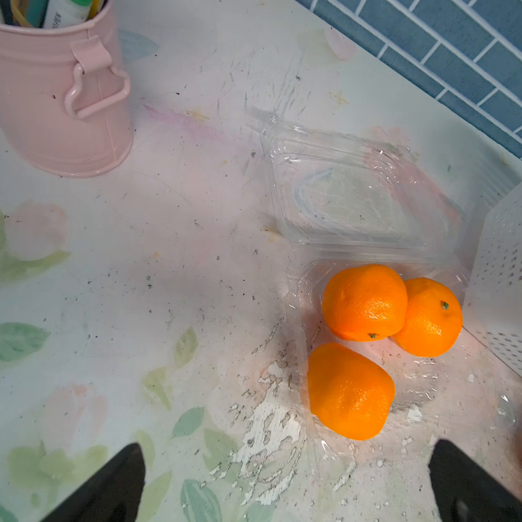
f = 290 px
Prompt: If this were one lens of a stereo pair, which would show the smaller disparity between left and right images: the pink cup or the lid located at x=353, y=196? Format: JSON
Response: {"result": "the lid"}

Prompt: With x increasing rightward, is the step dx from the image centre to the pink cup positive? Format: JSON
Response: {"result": "no"}

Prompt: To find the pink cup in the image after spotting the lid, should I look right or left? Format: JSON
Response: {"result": "left"}

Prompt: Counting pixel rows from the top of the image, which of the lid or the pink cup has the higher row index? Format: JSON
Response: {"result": "the lid"}

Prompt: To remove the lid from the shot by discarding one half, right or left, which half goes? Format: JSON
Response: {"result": "right"}

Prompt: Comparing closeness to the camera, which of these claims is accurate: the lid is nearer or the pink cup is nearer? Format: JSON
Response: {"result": "the pink cup is nearer"}

